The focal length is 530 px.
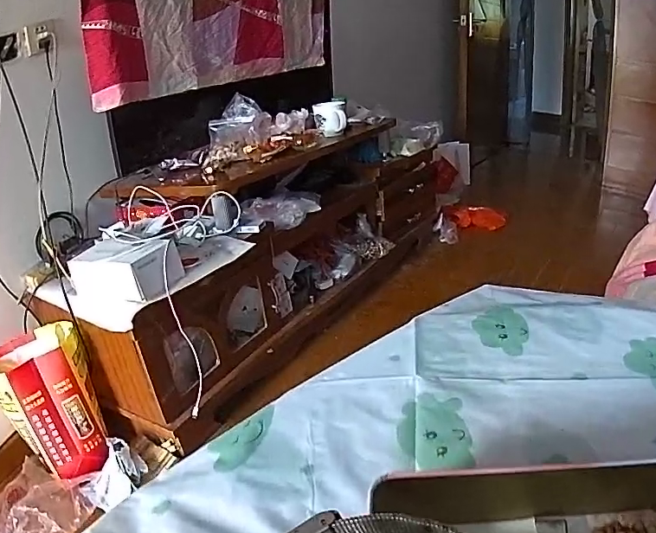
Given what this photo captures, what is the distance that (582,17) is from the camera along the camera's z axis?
3828 mm

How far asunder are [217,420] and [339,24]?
1576 mm

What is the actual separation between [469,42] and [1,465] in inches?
116.70

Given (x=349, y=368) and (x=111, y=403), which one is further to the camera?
(x=111, y=403)

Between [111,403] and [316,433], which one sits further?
[111,403]

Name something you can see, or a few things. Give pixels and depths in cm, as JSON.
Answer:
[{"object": "bedsheet", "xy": [592, 374], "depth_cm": 33.5}]

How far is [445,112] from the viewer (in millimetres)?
2888

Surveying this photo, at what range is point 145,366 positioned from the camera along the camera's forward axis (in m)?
1.03

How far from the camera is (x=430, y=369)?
13.95 inches

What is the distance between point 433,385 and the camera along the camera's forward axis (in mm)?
340

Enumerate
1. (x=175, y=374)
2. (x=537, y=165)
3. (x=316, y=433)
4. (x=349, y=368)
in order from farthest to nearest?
(x=537, y=165) > (x=175, y=374) > (x=349, y=368) > (x=316, y=433)

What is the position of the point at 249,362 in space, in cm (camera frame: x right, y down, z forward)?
(-19.4, 22.7, 128.4)

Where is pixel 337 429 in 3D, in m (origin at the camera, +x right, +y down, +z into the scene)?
(0.005, 0.098, 0.311)

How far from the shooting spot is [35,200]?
1.18m

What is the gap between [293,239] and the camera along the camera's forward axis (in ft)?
4.63

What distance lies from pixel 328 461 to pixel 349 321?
1.33 m

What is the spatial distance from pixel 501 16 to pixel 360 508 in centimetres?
373.7

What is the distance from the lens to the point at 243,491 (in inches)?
10.73
